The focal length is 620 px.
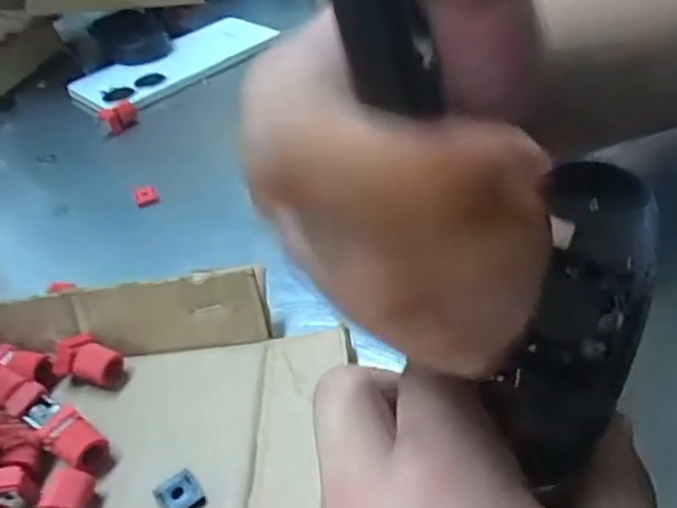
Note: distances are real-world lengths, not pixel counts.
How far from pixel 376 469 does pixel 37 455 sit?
0.469ft

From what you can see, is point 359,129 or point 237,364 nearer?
point 359,129

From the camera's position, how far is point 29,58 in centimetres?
55.9

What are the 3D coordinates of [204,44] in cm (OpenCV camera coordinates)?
(-11.2, -17.6, 52.1)

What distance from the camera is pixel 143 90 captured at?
1.523 ft

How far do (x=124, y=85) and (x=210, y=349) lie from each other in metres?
0.292

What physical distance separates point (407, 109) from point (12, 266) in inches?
15.66

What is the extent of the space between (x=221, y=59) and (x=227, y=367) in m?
0.314

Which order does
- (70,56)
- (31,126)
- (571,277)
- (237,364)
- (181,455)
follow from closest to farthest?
1. (571,277)
2. (181,455)
3. (237,364)
4. (31,126)
5. (70,56)

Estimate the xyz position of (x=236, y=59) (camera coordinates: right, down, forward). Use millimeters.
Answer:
(-81, -155, 495)

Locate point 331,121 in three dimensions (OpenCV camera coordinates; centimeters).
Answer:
(-0.1, -2.1, 9.6)

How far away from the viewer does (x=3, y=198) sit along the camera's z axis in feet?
1.458

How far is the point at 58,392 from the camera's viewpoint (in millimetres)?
257

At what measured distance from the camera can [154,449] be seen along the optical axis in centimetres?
23.5

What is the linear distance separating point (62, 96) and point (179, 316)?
32.1cm

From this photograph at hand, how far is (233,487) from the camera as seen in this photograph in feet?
0.715

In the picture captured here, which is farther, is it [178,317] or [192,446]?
[178,317]

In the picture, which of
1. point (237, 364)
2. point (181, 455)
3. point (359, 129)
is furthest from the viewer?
point (237, 364)

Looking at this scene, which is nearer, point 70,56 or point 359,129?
point 359,129

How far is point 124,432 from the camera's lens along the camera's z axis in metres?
0.241

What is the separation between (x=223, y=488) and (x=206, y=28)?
0.432 m

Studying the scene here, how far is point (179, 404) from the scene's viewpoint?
0.250 meters

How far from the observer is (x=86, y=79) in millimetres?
491
